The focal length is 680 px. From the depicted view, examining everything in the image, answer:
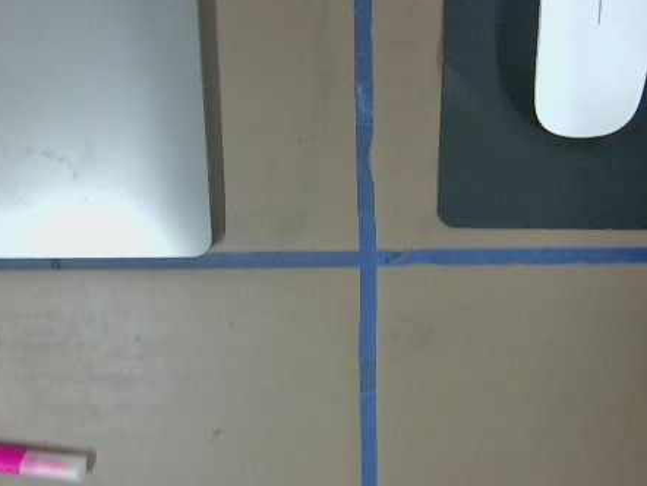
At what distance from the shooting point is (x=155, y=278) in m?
0.40

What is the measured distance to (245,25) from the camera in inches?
14.78

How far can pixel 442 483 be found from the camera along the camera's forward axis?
0.42 m

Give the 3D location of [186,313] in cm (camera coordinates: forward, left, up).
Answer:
(40.7, 8.1, -4.2)

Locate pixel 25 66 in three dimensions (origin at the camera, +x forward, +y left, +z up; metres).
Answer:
(0.380, 0.159, 0.094)

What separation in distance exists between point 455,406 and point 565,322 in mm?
83

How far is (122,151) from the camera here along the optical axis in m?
0.38

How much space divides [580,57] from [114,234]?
0.27 meters

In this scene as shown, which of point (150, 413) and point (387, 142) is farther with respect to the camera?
point (150, 413)

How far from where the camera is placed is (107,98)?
1.247 feet

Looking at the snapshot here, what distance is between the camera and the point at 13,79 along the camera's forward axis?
381mm

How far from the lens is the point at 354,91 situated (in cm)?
37.8

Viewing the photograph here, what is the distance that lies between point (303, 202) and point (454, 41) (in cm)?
12.1

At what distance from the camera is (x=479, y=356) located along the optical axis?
15.82 inches

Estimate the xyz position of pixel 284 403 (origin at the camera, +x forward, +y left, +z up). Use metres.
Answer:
(0.414, 0.024, -0.098)

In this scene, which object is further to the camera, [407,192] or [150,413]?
[150,413]

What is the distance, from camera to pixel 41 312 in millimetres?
412

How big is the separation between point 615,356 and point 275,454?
0.709ft

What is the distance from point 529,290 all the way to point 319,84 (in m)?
0.17
